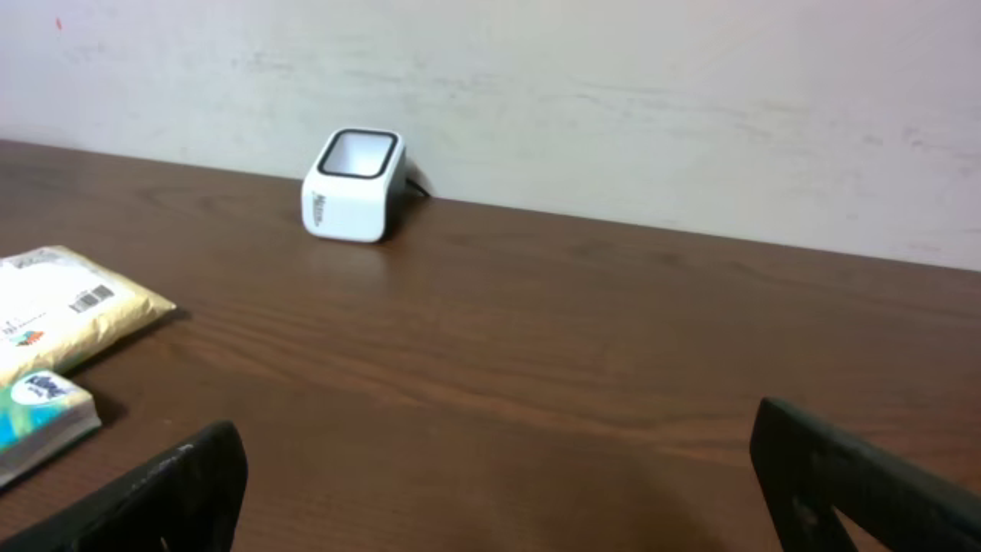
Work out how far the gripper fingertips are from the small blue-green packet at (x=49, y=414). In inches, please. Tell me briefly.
The distance separating the small blue-green packet at (x=49, y=414) from the fingertips is 12 inches.
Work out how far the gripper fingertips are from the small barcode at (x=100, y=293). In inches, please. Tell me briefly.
The distance separating the small barcode at (x=100, y=293) from the fingertips is 15 inches.
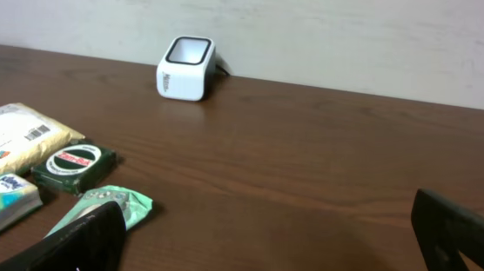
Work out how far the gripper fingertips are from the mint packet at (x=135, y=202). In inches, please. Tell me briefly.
The distance separating the mint packet at (x=135, y=202) from the fingertips is 9 inches.
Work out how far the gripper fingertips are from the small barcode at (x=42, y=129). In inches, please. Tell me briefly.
The distance separating the small barcode at (x=42, y=129) from the fingertips is 15 inches.
